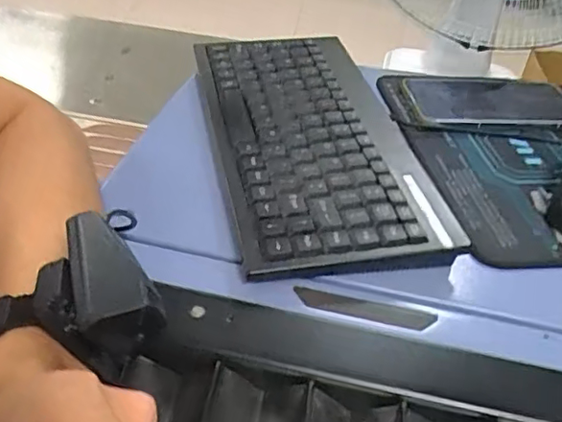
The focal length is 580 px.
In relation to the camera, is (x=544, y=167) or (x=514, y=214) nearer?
(x=514, y=214)

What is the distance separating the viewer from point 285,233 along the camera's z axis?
0.369m

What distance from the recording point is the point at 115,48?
3.531 feet

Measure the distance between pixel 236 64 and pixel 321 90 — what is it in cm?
8.5

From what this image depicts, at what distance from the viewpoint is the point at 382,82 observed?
0.570 meters

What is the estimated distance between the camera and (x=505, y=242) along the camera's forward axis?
1.377 feet

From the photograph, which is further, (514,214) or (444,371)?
(514,214)

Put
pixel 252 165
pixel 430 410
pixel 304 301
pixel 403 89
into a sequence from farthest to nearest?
pixel 403 89 > pixel 252 165 > pixel 304 301 > pixel 430 410

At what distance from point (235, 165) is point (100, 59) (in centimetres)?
74.9

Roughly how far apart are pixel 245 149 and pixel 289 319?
144 mm

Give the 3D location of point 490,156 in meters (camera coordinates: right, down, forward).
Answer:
(0.176, -0.046, 0.497)

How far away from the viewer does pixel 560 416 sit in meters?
0.325

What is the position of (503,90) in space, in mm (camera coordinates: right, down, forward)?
(208, -113, 549)

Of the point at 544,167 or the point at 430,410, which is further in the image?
the point at 544,167

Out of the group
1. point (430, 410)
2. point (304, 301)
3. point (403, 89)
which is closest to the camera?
point (430, 410)

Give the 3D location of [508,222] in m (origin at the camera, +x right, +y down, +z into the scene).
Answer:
(0.167, 0.008, 0.436)

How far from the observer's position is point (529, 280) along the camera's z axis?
15.54 inches

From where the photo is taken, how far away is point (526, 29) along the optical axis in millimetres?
890

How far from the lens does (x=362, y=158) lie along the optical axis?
1.405 ft

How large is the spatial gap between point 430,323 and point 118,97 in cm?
81.1

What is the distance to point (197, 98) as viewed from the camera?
49.9 centimetres

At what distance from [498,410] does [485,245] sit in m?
0.125

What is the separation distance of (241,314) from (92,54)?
2.899ft
